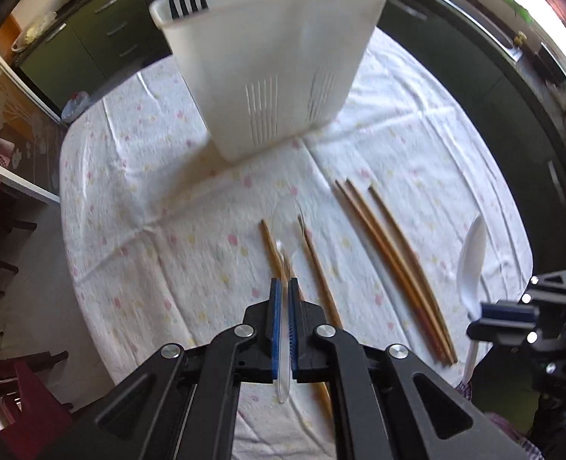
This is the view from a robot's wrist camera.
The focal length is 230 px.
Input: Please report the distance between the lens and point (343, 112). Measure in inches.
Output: Its depth is about 9.3 in.
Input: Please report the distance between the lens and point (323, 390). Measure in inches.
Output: Its depth is about 7.0 in.
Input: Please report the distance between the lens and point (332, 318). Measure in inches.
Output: Its depth is about 7.6 in.
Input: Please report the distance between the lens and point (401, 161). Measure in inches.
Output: Its depth is about 8.9 in.
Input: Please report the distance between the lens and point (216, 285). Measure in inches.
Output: Its depth is about 7.7 in.
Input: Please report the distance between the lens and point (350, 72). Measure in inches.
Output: Its depth is about 6.2 in.
